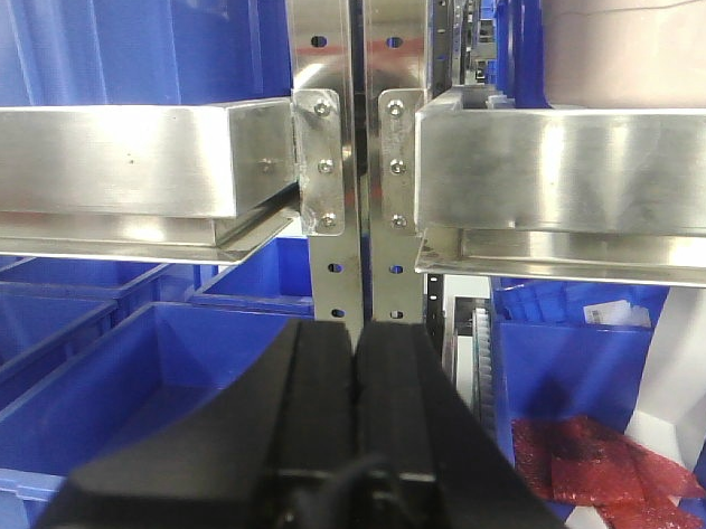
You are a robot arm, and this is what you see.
If you measured straight from the spot near [636, 48] to the point at [114, 152] with a ruler, what would you get? No need to be exact.
43 centimetres

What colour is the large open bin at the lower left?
The bin at the lower left is blue.

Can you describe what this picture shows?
It shows metal shelves fixed to upright posts with plastic bins above and below them, and a dark gripper in the foreground.

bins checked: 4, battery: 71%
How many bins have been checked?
4 bins

Could you estimate how far the perforated uprights near [380, 75] is from the camera? No need to be exact.
39 centimetres

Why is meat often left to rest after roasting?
Resting lets the juices settle so that less runs out when the meat is cut.

